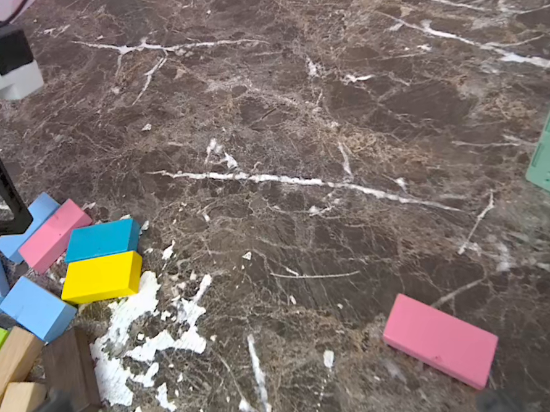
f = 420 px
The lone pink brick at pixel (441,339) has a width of 3.0 cm.
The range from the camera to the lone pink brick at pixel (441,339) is 25.0 cm.
